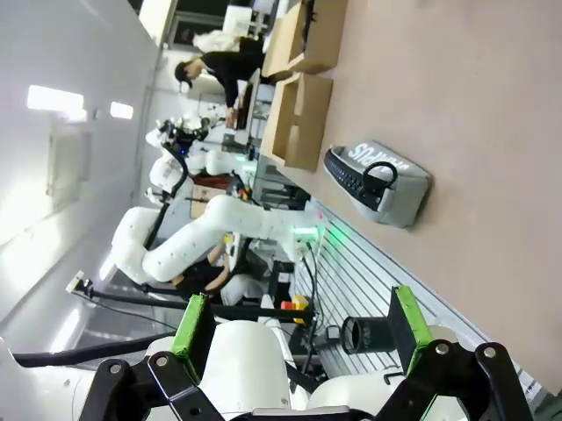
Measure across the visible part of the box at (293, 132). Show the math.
Real size ≈ 23.7 cm
Edge pixels: (286, 166), (308, 75)
Size in the image = √((308 - 286)² + (166 - 75)²) = 94 px
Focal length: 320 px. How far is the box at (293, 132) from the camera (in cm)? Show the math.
Distance = focal length × real size / size in the image = 320 × 23.7 / 94 = 80.7 cm
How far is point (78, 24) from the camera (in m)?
2.372
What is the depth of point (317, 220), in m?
1.104
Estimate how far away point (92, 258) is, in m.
3.872
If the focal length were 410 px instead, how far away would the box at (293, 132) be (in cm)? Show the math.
Distance = focal length × real size / size in the image = 410 × 23.7 / 94 = 103.4 cm
